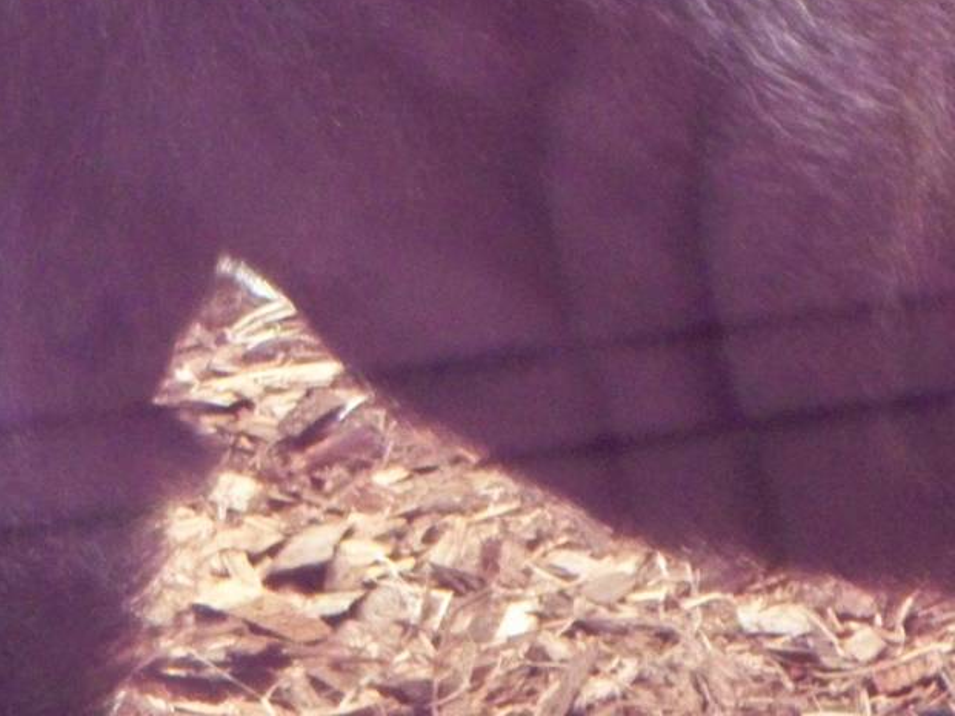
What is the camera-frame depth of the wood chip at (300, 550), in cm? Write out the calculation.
Edges: (265, 582), (347, 523)
True size across the view ~ 4.9 cm
Size in the image = sqrt((347 - 265)**2 + (582 - 523)**2) = 101 px
Focal length ~ 12440 px
Depth = focal length * true size / size in the image = 12440 * 4.9 / 101 = 603.5 cm
